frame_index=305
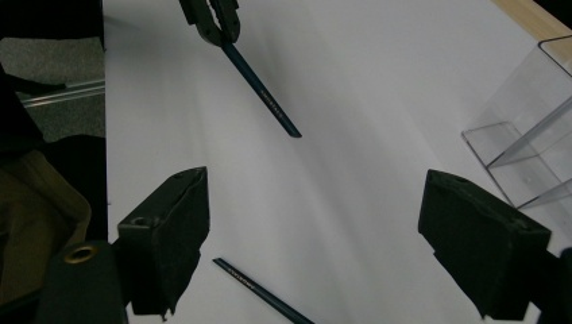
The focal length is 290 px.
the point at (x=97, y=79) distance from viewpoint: 1078 millimeters.
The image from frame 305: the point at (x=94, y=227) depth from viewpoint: 325 millimeters.
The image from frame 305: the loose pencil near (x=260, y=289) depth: 208 millimeters.
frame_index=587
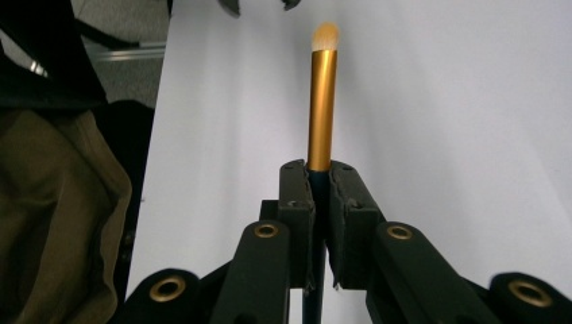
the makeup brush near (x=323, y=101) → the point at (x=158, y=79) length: 1067 millimeters.
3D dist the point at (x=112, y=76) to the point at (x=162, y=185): 1020 millimeters.
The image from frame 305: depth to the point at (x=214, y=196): 250 millimeters.
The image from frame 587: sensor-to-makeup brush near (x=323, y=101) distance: 85 millimeters.
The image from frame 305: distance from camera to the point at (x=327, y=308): 206 millimeters.
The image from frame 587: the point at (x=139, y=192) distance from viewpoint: 315 millimeters.
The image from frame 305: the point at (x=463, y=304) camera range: 207 millimeters.
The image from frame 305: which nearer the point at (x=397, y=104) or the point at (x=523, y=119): The point at (x=523, y=119).
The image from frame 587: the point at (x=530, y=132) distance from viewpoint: 228 millimeters.
